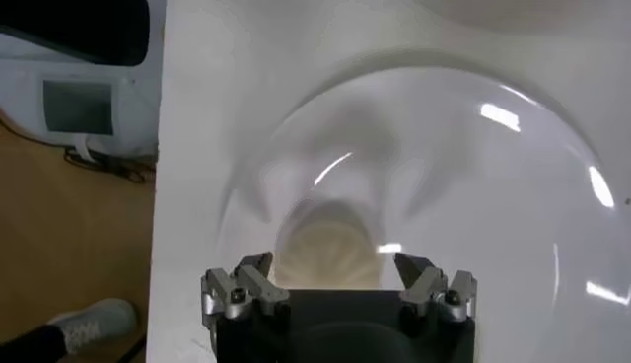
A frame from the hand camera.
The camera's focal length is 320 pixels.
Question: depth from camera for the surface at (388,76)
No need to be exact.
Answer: 0.24 m

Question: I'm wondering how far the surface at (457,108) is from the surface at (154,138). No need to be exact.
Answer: 0.78 m

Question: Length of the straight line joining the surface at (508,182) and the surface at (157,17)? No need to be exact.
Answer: 0.84 m

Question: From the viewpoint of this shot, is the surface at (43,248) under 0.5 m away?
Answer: No

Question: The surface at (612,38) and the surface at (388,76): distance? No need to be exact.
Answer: 0.19 m

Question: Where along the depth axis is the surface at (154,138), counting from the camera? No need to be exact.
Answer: 0.82 m

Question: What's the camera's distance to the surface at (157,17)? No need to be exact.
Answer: 0.77 m

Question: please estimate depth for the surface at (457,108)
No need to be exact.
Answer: 0.25 m

